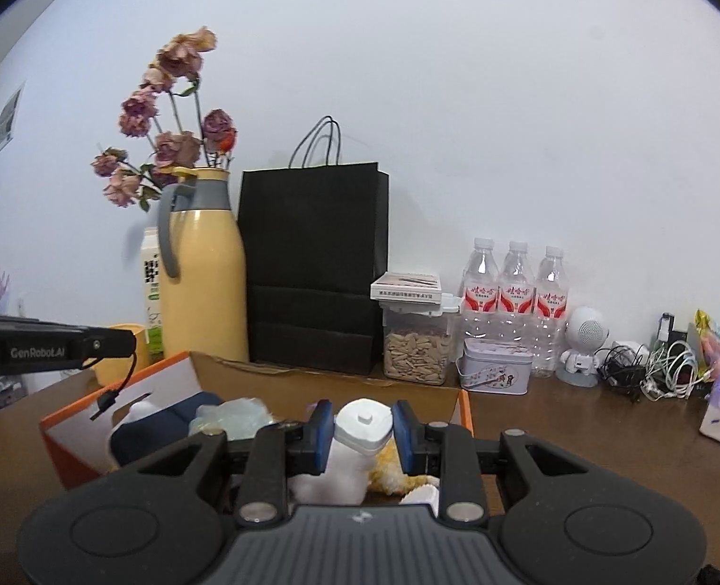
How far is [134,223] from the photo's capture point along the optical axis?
2.559 ft

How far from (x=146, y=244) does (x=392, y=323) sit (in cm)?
46.2

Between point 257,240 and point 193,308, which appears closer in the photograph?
point 193,308

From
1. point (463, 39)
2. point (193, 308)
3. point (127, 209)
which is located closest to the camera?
point (193, 308)

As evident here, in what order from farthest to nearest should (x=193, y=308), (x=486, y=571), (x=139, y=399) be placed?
(x=193, y=308)
(x=139, y=399)
(x=486, y=571)

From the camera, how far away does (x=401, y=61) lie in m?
0.578

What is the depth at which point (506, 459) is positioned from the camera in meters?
0.077

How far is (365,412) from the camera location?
0.135 meters

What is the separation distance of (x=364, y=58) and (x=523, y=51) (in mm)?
315

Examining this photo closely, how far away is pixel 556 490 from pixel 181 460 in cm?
8.6

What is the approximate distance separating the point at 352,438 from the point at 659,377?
647mm

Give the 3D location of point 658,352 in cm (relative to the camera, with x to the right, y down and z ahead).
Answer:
(55.2, 9.4, 46.9)

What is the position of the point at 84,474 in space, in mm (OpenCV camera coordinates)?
(-194, 120, 162)

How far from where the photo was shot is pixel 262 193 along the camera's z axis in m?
0.577

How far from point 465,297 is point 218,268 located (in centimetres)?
38.6

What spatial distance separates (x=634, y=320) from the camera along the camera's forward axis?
0.534 meters

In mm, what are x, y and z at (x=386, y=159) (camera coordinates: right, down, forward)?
(49, -246, 615)

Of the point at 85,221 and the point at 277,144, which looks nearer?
the point at 277,144

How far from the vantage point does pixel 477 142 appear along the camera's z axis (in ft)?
1.872

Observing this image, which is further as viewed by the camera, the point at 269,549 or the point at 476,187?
the point at 476,187

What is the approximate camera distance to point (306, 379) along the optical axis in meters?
0.362

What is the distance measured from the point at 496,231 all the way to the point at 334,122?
1.155 feet

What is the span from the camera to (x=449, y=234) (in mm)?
607
